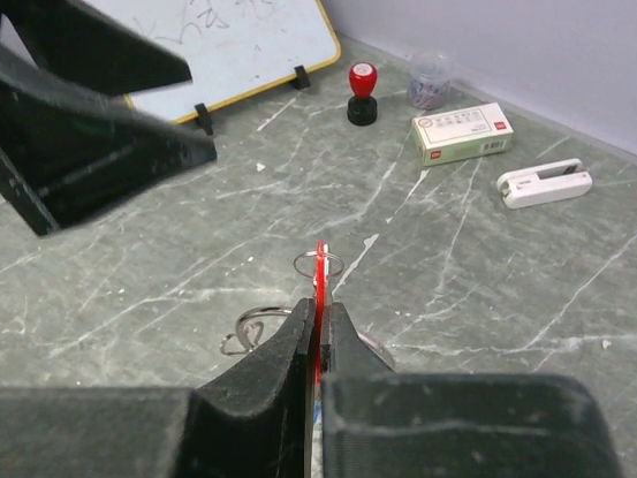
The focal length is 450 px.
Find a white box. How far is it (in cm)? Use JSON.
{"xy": [474, 131], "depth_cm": 54.8}
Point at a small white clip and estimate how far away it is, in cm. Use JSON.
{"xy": [560, 180], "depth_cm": 51.9}
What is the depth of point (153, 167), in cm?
20.9
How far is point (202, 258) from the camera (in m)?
0.511
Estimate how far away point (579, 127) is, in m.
0.599
